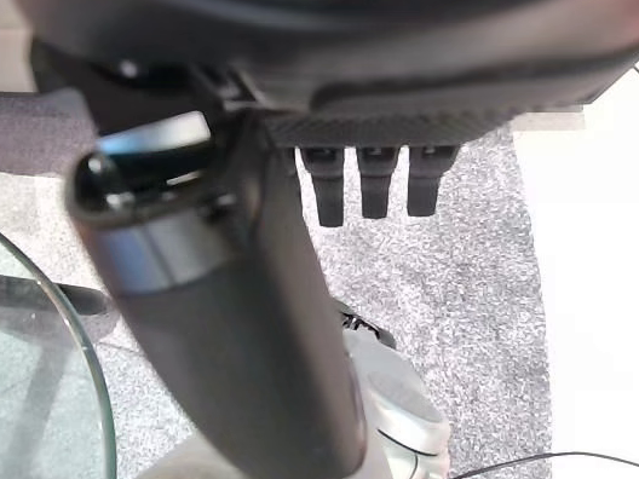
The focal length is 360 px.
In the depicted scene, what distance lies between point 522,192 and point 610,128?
0.677 feet

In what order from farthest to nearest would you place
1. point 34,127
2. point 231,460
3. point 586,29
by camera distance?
point 34,127, point 231,460, point 586,29

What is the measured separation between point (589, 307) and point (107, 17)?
0.701 m

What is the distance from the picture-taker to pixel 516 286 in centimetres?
57.6

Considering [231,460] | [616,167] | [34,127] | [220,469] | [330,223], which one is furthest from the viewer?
[34,127]

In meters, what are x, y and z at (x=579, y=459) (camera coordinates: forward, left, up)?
(0.507, -0.381, -0.322)

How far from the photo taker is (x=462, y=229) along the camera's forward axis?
605mm

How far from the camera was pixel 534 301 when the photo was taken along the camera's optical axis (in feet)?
1.864

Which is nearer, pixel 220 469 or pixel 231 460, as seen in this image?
pixel 231 460

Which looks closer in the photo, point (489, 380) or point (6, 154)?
point (489, 380)

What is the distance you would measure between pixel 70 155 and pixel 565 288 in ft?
2.915

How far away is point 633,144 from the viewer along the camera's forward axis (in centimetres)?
61.5

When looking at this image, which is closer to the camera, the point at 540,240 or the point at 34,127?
the point at 540,240

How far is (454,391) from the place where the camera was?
1.798 feet

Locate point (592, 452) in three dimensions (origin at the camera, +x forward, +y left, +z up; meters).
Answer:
(0.508, -0.401, -0.314)

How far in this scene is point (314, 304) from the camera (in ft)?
0.209

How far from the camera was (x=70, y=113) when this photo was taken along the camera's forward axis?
71.6cm

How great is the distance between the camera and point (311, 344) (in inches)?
2.50

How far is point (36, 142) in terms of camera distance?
0.706m

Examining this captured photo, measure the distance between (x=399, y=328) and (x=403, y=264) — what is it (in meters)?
0.105

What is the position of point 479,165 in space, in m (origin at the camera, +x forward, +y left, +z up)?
(0.627, -0.281, 0.131)

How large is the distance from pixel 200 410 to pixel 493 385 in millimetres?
595
